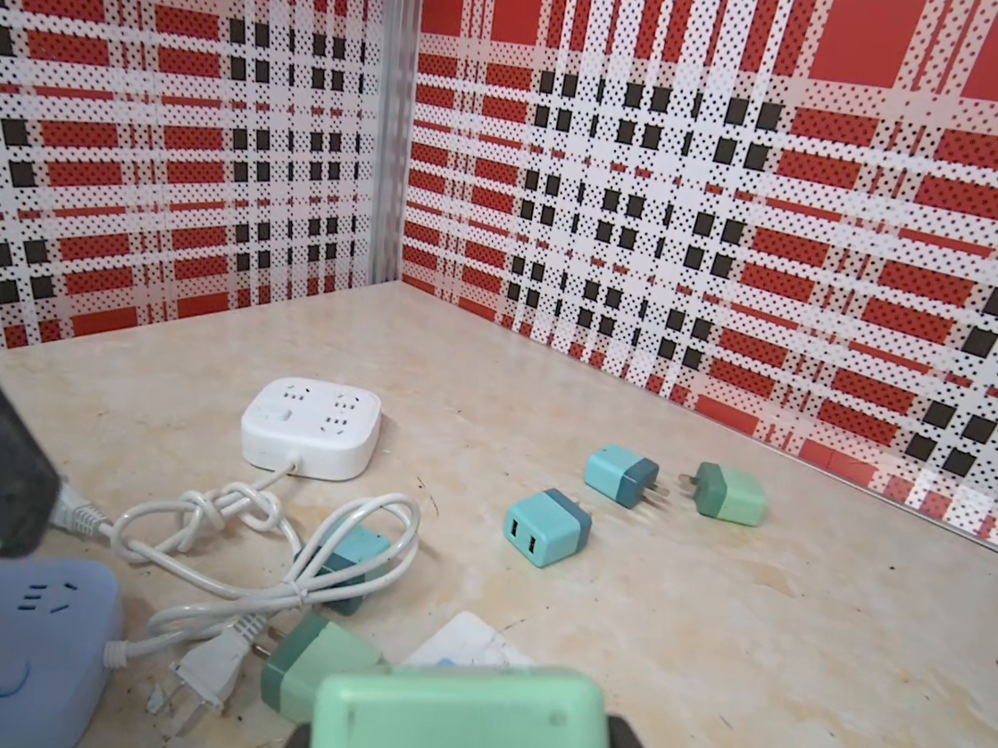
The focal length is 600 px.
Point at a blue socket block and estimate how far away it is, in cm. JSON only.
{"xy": [544, 521], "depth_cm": 40.0}
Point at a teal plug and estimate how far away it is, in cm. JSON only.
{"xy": [729, 495], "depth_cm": 46.1}
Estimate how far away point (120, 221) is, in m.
0.640
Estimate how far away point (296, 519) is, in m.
0.406
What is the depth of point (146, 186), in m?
0.645
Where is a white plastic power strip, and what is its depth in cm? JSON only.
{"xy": [312, 421], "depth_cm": 45.6}
